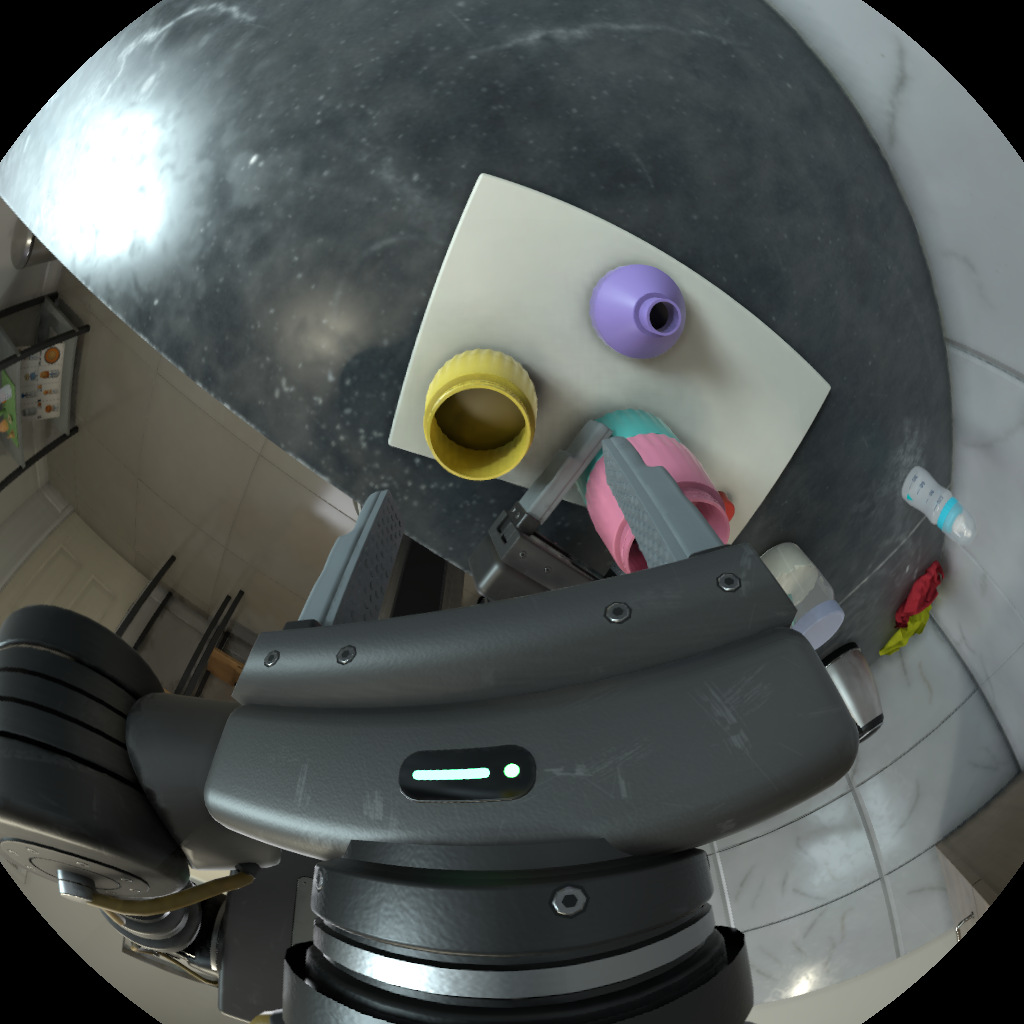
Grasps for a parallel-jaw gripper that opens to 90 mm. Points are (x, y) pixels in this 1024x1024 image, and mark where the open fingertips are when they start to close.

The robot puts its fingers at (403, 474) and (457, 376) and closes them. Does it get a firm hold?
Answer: No

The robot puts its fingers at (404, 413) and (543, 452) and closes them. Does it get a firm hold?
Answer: Yes

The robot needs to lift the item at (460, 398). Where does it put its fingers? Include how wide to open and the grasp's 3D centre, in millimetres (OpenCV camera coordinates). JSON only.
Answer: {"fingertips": [[410, 405], [549, 420]], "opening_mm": 84, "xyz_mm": [-19, -59, 214]}

